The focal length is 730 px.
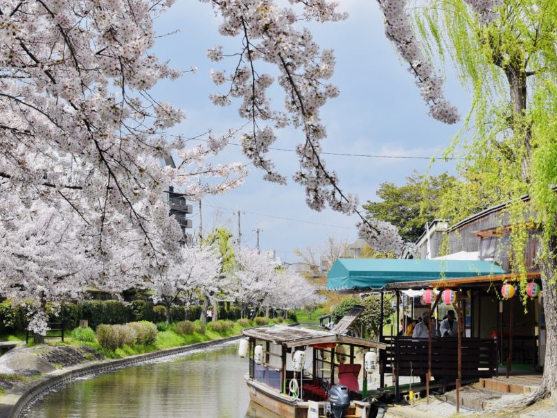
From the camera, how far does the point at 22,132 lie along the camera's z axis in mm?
8214

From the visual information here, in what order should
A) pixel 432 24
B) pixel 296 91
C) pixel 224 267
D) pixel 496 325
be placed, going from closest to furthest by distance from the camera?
pixel 296 91, pixel 432 24, pixel 496 325, pixel 224 267

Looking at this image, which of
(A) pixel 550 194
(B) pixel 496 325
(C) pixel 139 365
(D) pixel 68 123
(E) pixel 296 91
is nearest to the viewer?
(E) pixel 296 91

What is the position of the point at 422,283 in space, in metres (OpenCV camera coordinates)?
(3.23, 1.69, 16.47)

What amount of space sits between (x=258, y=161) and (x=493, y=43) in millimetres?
9499

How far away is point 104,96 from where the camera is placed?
6.09 metres

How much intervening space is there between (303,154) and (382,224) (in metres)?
0.91

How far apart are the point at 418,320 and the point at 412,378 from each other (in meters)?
1.62

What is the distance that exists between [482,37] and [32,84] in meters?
9.09

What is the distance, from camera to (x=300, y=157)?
5.75 m

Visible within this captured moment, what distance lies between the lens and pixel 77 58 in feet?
18.3

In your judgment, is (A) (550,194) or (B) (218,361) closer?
(A) (550,194)

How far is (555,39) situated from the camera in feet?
46.3

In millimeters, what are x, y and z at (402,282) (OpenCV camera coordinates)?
(2982, 1763, 17536)

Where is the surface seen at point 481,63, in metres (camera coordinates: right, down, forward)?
(4.05, -2.91, 14.68)

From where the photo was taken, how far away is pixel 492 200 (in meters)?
14.3

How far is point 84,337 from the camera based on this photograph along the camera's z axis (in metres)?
30.2

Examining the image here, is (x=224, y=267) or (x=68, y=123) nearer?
(x=68, y=123)

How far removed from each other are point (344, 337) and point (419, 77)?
40.2ft

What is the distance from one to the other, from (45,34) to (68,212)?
1567 centimetres

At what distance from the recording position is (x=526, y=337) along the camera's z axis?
20.3 metres

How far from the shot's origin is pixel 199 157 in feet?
41.4

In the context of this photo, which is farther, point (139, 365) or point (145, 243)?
point (139, 365)
